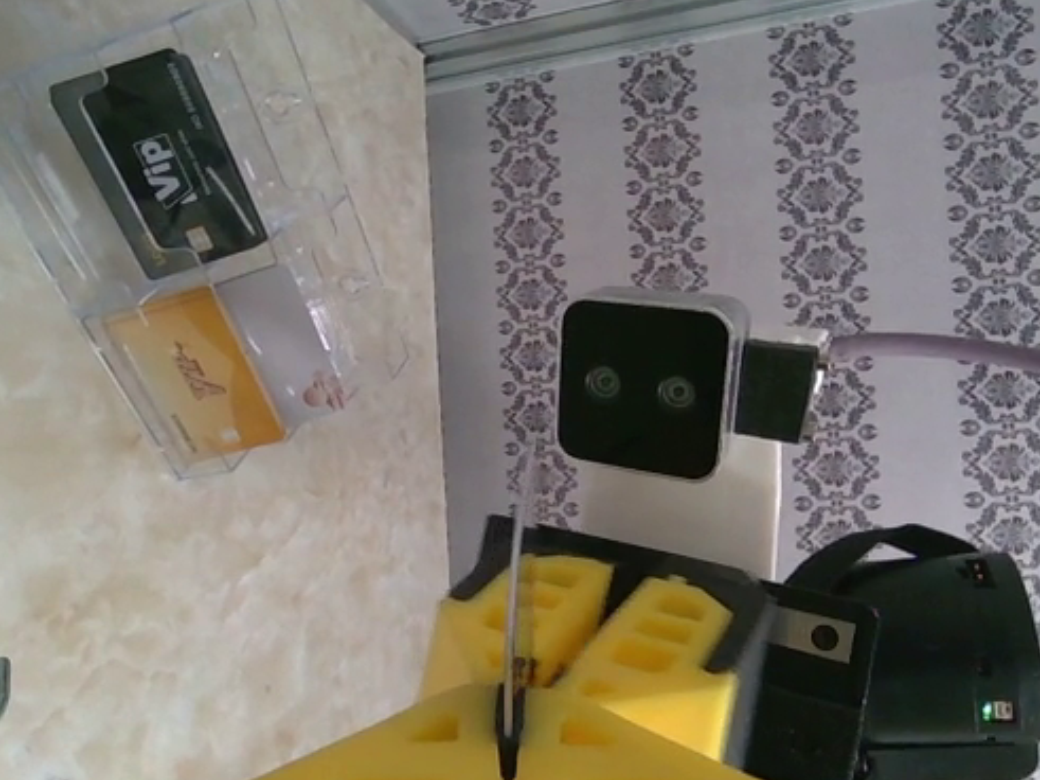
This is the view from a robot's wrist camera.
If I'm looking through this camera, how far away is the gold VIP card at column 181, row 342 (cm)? 38.7 cm
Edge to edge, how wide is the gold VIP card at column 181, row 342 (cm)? 4.8 cm
